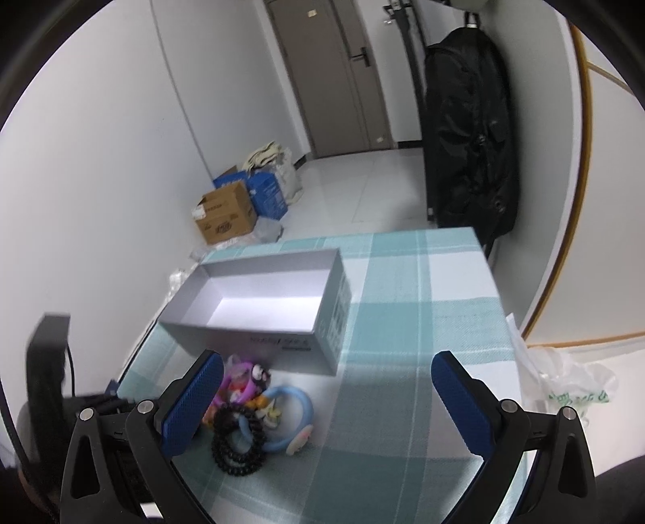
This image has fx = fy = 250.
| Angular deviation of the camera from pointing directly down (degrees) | 55° |
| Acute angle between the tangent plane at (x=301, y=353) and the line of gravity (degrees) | 0° |
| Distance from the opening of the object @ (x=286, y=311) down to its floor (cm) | 6.0 centimetres |
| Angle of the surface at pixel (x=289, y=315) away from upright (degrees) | 89° |
